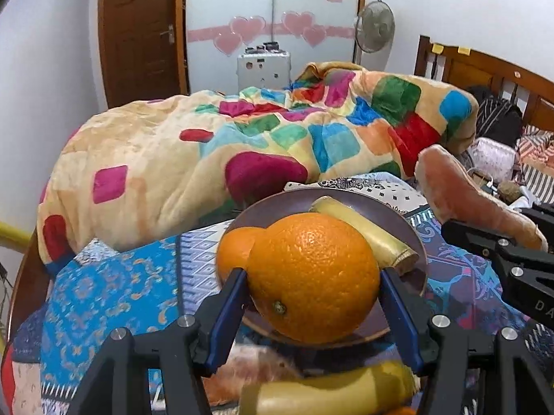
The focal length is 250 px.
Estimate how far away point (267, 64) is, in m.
1.418
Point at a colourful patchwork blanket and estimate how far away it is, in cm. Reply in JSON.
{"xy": [146, 172], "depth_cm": 40.1}
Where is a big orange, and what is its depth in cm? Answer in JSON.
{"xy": [312, 269], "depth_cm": 9.5}
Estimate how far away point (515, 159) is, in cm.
69.6
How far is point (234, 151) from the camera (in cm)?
41.6
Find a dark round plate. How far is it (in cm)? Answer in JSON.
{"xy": [272, 209], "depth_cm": 27.5}
